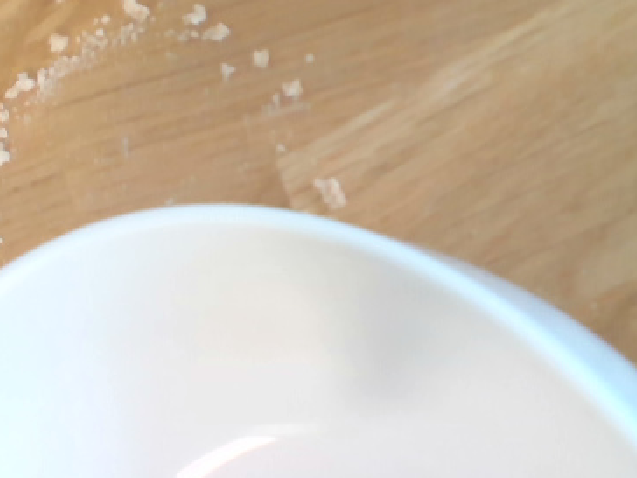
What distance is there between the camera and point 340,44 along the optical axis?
8.46 inches

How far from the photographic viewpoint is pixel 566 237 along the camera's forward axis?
191mm

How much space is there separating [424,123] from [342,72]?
2.1 centimetres

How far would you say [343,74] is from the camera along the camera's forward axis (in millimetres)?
214

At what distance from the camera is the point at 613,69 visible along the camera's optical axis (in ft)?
0.627

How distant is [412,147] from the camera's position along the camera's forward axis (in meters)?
0.205

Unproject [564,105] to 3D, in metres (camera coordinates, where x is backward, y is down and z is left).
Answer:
(-0.194, -0.024, -0.044)

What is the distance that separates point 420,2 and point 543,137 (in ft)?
0.122

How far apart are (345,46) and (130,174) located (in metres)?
0.056

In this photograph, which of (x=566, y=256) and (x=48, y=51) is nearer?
(x=566, y=256)

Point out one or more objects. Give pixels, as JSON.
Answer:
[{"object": "bowl", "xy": [387, 398]}]

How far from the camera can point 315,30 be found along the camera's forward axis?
0.714ft

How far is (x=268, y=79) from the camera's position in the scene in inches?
8.69

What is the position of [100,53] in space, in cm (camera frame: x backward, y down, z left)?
(-24.1, -4.3, 5.0)

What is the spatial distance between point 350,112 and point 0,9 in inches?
3.93

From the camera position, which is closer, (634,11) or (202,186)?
(634,11)

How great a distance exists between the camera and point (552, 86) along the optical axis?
19.5 cm

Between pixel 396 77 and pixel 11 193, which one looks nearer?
pixel 396 77
